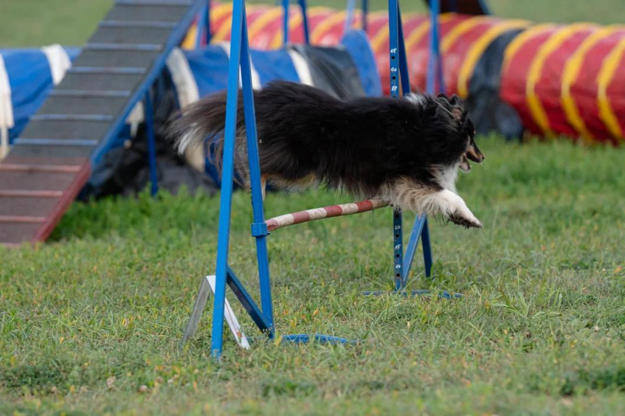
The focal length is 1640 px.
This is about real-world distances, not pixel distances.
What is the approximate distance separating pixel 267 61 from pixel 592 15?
2899cm

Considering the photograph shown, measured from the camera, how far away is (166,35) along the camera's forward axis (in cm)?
1670

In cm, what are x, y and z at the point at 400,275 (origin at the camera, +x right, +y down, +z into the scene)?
(56, 43, 1034)

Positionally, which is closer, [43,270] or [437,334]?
[437,334]

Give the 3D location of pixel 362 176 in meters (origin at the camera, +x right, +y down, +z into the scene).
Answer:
(0.30, -0.19, 9.77)

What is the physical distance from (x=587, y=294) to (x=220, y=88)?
8182 mm

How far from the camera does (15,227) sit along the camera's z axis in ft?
46.1

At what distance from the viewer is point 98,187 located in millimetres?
17203

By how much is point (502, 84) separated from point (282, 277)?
11625 mm

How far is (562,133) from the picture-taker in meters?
21.5

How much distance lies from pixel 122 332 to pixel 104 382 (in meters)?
1.36

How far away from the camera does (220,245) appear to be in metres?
7.88

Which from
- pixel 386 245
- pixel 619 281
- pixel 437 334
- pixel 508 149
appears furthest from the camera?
pixel 508 149

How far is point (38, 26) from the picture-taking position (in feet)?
154

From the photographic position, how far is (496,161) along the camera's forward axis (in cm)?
1877

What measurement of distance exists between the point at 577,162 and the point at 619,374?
1163 cm

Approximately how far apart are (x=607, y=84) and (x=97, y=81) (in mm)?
7170

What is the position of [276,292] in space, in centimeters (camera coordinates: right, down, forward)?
(-23, 54, 1048)

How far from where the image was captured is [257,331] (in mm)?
8781

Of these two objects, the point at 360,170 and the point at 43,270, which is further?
the point at 43,270

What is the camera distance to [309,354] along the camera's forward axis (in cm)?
786

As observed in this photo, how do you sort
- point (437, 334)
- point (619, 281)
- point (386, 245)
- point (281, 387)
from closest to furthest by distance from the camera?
point (281, 387)
point (437, 334)
point (619, 281)
point (386, 245)
